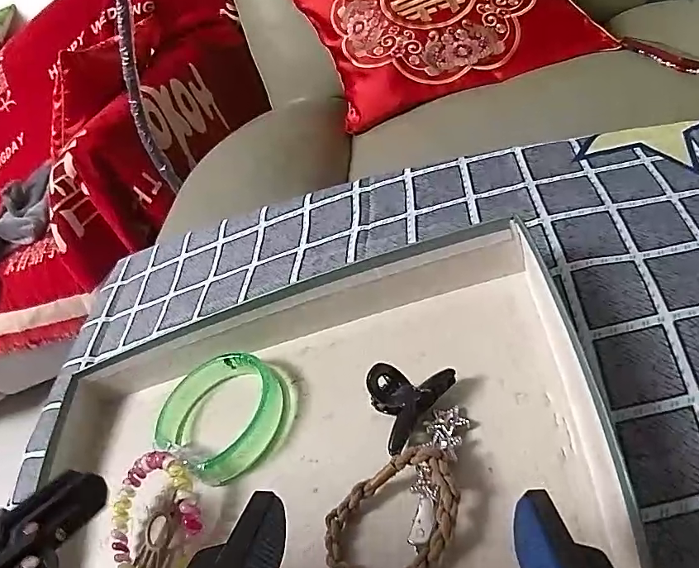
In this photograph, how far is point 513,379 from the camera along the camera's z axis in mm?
206

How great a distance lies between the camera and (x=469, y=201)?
1.023 feet

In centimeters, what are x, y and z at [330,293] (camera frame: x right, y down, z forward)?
(-1.0, 0.5, 25.9)

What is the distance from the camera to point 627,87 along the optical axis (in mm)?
502

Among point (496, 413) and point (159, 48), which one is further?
point (159, 48)

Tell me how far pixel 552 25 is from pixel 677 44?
0.590 ft

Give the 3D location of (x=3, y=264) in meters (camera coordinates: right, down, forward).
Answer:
(-0.848, -0.089, 1.042)

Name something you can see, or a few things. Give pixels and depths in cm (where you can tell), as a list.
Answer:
- red cushion [435, 8]: 67.0 cm
- pink-yellow bead bracelet [137, 521]
- green bangle [225, 418]
- shallow cream tray [542, 290]
- braided rope bracelet [395, 521]

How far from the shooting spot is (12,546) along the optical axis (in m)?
0.144

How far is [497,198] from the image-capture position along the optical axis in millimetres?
302

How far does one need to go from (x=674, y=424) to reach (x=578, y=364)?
0.050m

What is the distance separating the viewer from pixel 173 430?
25.9 cm

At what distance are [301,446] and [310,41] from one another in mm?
841

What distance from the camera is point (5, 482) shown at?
1.262 metres

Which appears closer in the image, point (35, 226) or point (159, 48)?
point (35, 226)

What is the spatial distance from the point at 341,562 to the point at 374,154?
0.554 m

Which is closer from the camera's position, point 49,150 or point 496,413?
point 496,413

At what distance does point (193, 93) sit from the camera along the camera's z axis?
104.1cm
